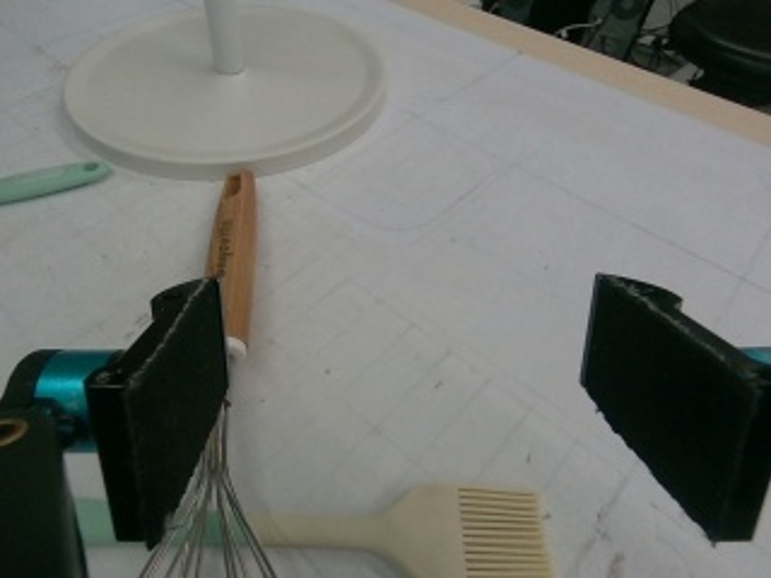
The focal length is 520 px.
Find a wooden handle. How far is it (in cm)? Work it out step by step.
Position in the image: (232, 242)
Opposite edges: (208, 261), (253, 264)
Apparent span = √((253 - 208)² + (264 - 261)²) = 45 px
Actual span ≈ 2.0 cm
Depth = focal length × actual span / apparent span = 520 × 2.0 / 45 = 23.1 cm
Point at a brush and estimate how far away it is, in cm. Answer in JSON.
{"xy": [37, 184], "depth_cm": 27.4}
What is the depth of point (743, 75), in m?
0.89
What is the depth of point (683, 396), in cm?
7.6
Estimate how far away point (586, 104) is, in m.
0.35
